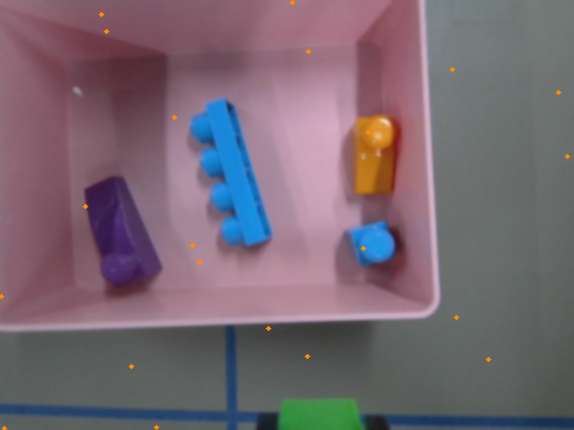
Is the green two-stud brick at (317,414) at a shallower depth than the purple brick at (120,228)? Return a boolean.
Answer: true
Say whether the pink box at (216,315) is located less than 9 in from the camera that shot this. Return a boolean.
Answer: false
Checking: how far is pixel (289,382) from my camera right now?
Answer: Its depth is about 15.3 in.
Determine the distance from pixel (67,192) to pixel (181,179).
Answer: Somewhere around 4.3 in.
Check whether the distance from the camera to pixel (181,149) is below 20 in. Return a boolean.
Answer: true
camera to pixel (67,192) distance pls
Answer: 15.6 in.
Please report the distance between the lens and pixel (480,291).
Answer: Estimated at 15.1 in.
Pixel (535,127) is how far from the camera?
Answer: It's 15.1 in away.
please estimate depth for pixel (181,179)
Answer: Roughly 15.5 in from the viewpoint.
